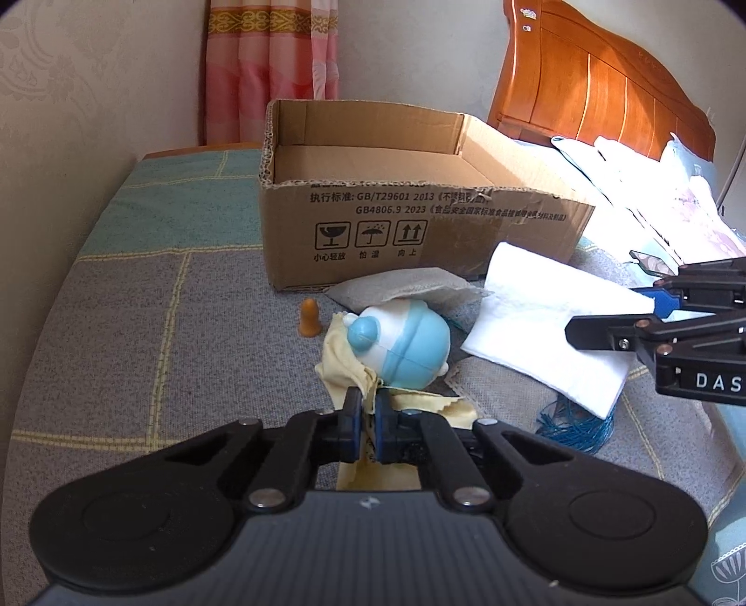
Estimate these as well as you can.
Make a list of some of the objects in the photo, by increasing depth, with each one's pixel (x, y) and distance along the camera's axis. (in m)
1. blue and white toy: [406, 343]; 0.159 m
2. gray pouch: [501, 393]; 0.169 m
3. cardboard box: [349, 189]; 0.176 m
4. blue tassel: [563, 421]; 0.176 m
5. pillow: [441, 290]; 0.178 m
6. small orange peg: [310, 326]; 0.197 m
7. pink curtain: [256, 55]; 0.572 m
8. smartphone: [654, 266]; 0.597 m

